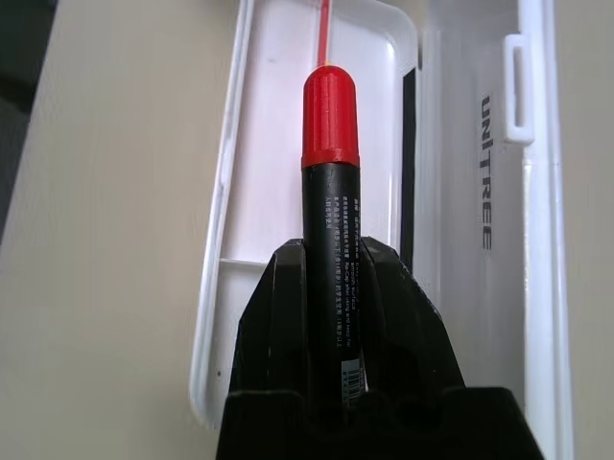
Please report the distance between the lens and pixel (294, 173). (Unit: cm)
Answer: Approximately 17.2 cm.
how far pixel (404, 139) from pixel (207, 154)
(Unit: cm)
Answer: Approximately 9.2 cm.
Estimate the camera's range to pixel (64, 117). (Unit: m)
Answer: Approximately 0.160 m.
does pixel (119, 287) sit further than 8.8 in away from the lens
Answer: No.
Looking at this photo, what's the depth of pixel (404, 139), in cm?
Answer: Approximately 17.9 cm.
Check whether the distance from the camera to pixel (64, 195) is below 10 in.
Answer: Yes.
